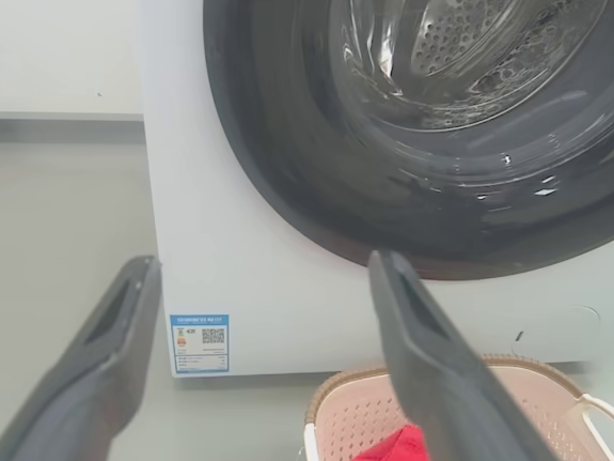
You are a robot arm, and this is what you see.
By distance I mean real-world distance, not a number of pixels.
Going straight from pixel 227,326 to pixel 600,45 covers 46 cm.
The z-distance from the camera to pixel 481,32 is 46 cm.
Of pixel 37,323 and pixel 422,408, the one sitting further away is pixel 37,323.
